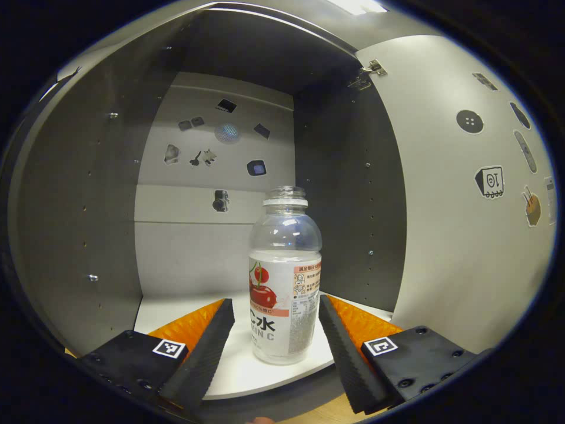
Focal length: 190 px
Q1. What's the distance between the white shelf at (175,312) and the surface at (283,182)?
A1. Around 38.2cm

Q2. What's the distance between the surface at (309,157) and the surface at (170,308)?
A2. Around 45.8cm

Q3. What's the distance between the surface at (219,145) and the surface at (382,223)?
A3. Around 35.7cm

